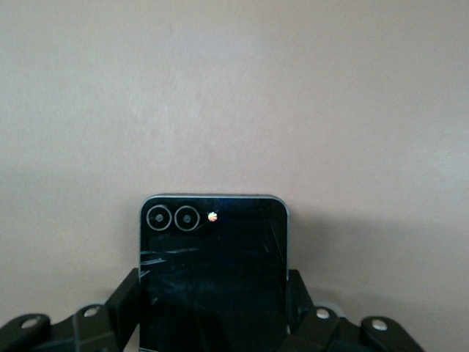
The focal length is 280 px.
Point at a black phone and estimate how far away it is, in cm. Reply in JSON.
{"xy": [214, 253], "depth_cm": 13.5}
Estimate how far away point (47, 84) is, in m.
0.154
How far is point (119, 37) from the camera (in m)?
0.154
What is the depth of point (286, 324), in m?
0.136
